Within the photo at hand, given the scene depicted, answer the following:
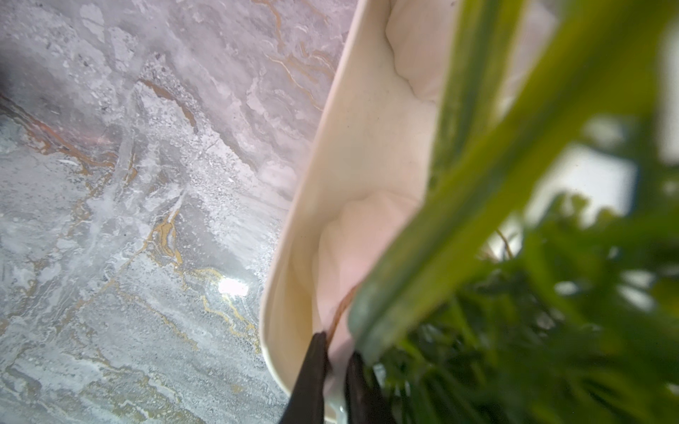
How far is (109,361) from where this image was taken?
0.174 m

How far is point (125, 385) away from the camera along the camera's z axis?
0.179 metres

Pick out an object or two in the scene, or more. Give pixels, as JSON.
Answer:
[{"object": "held pot", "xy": [357, 249]}]

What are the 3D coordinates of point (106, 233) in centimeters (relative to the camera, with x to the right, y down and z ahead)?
(-14.9, 1.5, 15.4)

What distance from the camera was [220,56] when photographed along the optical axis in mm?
138

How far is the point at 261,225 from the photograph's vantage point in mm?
162

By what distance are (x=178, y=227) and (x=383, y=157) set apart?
14.2cm

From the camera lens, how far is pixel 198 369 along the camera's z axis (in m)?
0.182

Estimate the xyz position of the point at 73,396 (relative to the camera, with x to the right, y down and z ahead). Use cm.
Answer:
(-19.6, 13.1, 17.7)

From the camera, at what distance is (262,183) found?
6.16 inches

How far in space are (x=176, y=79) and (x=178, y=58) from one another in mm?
10

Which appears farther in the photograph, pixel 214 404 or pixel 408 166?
pixel 214 404

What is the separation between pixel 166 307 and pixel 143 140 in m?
0.107

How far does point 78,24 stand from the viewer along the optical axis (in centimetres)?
12.9

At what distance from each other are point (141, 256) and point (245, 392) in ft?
0.415

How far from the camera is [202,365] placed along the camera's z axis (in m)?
0.182

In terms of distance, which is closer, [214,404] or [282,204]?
[282,204]

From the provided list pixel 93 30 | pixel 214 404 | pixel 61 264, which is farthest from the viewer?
pixel 214 404
